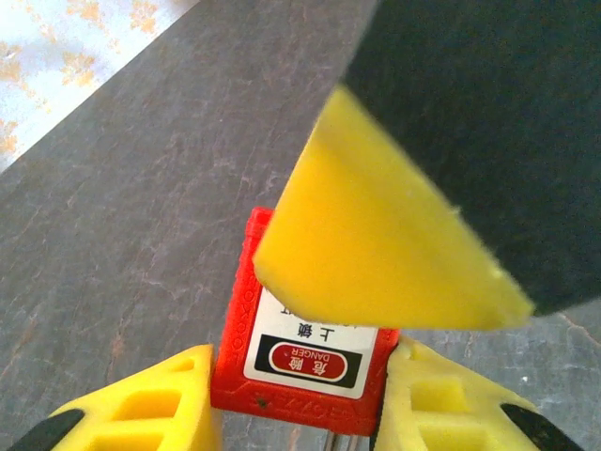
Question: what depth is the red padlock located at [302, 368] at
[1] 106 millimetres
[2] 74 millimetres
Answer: [2]

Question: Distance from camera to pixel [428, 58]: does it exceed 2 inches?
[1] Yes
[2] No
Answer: [2]

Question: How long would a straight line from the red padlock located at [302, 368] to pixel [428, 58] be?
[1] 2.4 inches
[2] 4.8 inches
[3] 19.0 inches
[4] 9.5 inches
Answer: [1]

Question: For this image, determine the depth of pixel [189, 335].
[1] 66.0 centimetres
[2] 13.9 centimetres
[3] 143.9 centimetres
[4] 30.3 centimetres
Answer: [4]

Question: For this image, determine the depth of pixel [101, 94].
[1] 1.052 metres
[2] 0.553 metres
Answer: [2]

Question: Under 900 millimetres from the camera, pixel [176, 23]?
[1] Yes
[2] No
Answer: [1]

